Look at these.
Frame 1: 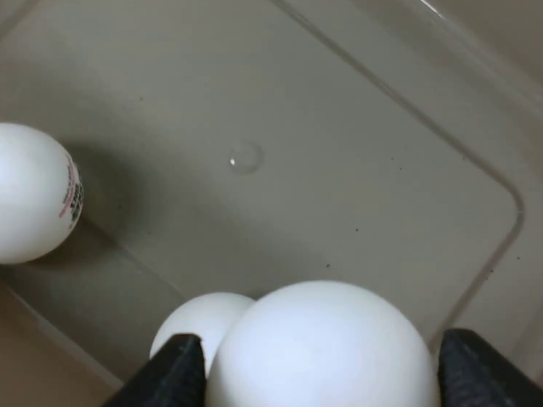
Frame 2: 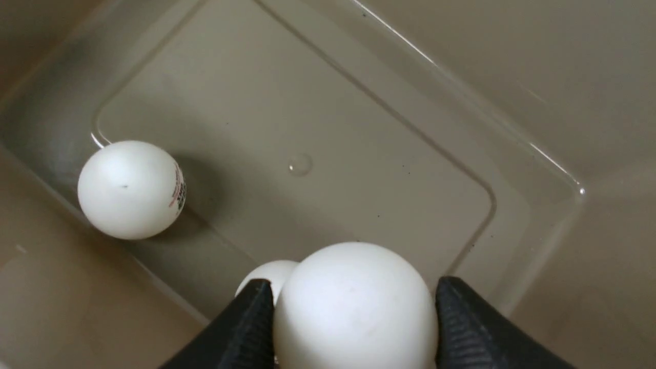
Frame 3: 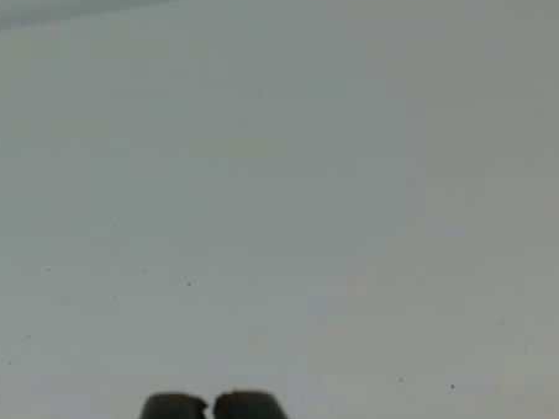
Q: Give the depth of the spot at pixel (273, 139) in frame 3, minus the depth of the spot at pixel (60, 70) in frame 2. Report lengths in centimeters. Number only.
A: 25.9
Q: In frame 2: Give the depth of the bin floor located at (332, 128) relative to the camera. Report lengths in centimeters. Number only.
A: 22.2
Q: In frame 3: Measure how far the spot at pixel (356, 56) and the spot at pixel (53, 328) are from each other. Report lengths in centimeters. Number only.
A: 21.5
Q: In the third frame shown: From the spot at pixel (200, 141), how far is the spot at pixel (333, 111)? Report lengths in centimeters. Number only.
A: 6.0
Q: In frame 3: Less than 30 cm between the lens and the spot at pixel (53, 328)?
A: no
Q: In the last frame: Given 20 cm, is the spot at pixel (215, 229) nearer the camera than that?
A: no
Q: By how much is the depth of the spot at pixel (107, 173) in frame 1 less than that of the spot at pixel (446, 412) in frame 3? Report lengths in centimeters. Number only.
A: 12.7
